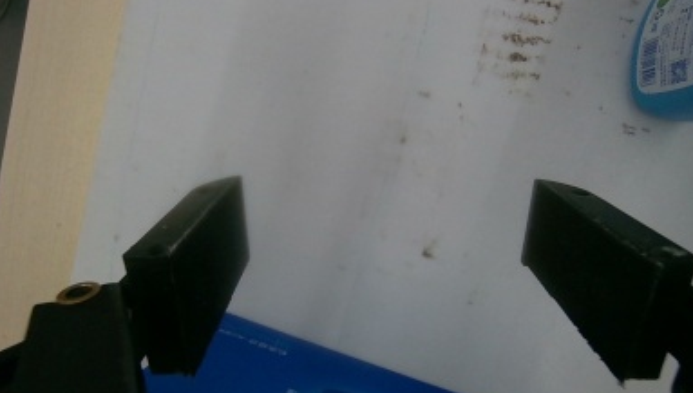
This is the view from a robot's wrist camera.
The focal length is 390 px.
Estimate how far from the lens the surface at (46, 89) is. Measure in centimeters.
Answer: 30.6cm
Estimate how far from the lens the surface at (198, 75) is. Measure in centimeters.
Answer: 26.6cm
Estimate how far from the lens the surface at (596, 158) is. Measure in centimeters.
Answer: 23.9cm
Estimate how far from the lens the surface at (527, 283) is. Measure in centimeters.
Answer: 25.2cm
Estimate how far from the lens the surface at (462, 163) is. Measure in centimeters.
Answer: 25.0cm
